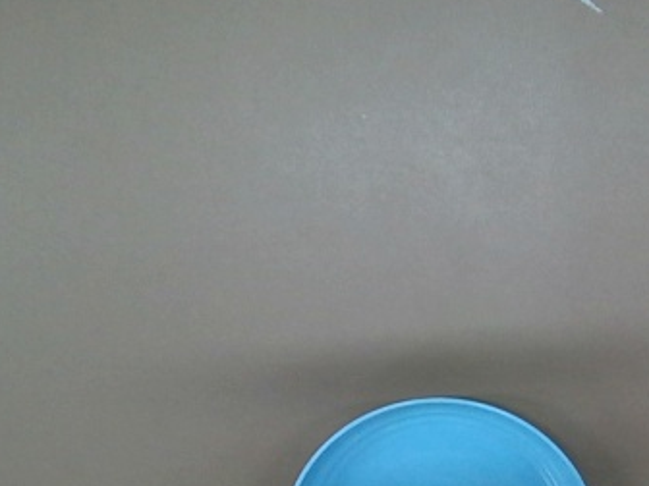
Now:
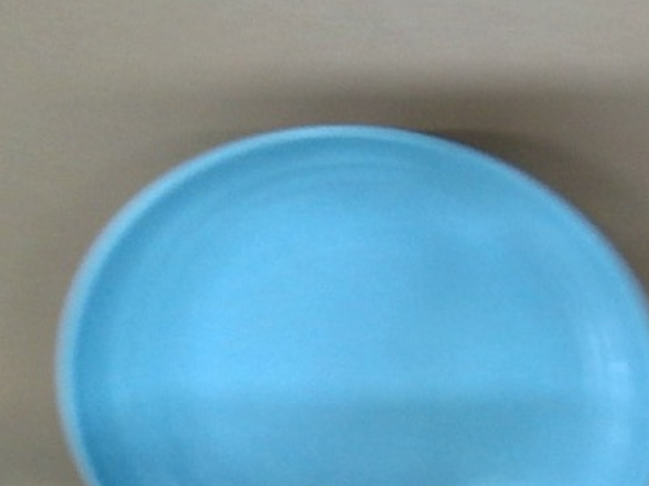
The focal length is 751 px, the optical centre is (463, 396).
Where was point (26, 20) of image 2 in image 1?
[277, 364]
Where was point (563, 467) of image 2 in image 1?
out of view
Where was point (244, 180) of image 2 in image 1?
[379, 428]
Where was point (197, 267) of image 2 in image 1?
[353, 473]
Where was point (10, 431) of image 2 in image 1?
out of view
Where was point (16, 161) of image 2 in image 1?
[263, 427]
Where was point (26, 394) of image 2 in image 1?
out of view
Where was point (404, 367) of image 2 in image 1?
out of view
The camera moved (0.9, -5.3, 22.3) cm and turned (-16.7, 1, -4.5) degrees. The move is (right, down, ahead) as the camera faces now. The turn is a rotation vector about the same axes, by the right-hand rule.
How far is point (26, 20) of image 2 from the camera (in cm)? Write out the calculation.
In image 1: (277, 364)
Lens distortion: small
Without the rotation = (277, 364) rotated by (16.7, -1, 4.5) degrees = (263, 118)
Shift in x = 263 - 26 = 237 px
Pixels from centre = 263 - 463 = -200 px
Depth = (focal length * move right - pixels from centre * move ahead) / shift = (751 * 0.9 - (-200) * 22.3) / 237 = (675.9 - (-4460)) / 237 = 5135.9 / 237 = 21.7 cm
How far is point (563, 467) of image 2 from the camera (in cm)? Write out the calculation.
In image 1: out of view, so can't triangulate
Depth ≈ 27.1 cm
